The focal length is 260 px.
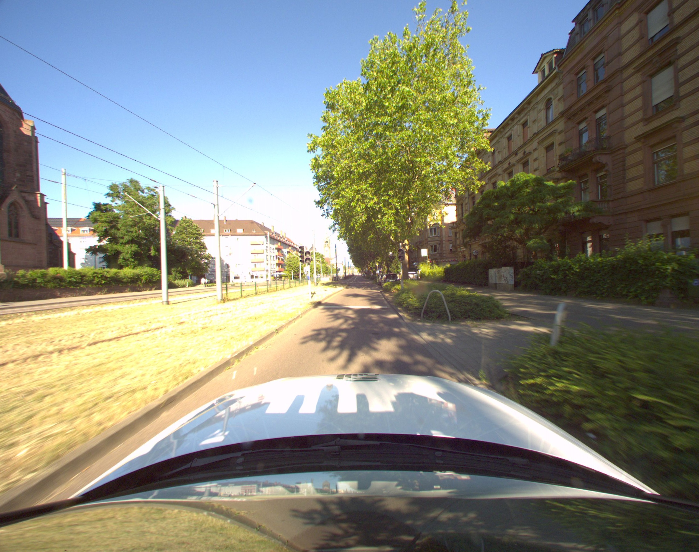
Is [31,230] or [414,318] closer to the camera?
[414,318]

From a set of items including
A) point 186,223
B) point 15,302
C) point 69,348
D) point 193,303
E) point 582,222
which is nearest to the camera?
point 69,348

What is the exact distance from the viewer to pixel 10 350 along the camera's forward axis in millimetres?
5853

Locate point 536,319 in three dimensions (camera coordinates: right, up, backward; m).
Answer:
(5.23, -1.29, -7.51)

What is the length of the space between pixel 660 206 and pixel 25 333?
26.8 meters

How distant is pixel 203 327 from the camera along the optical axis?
25.3 ft

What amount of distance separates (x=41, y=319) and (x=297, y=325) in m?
11.4

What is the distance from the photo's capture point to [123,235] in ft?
127

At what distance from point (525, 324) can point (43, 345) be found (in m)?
12.0

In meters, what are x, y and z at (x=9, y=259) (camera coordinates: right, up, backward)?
(-35.24, 1.51, -26.74)

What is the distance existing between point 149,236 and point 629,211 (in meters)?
58.8

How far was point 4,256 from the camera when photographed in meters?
26.3

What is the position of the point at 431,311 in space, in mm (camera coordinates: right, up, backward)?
(2638, -1242, -8901)

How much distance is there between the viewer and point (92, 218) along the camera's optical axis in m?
36.1

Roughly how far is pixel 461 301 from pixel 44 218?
45.6m

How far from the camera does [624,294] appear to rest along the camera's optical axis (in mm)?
9666

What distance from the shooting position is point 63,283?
86.5 ft

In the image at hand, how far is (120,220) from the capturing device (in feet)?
124

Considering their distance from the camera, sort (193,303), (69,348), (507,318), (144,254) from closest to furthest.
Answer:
(69,348), (507,318), (193,303), (144,254)

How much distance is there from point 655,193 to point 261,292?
2590cm

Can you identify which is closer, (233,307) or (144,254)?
(233,307)

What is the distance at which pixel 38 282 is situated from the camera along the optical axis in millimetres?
24374
